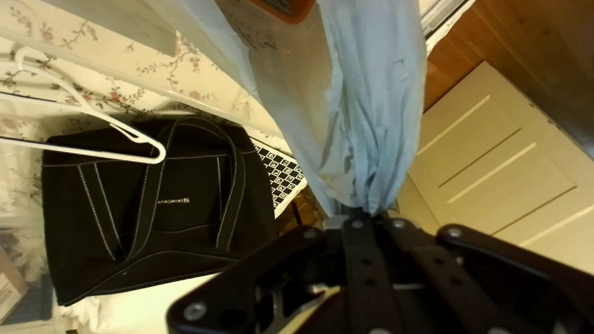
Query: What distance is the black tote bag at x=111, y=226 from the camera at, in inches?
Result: Approx. 26.9 inches
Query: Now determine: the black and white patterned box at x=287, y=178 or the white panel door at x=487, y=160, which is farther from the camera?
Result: The white panel door
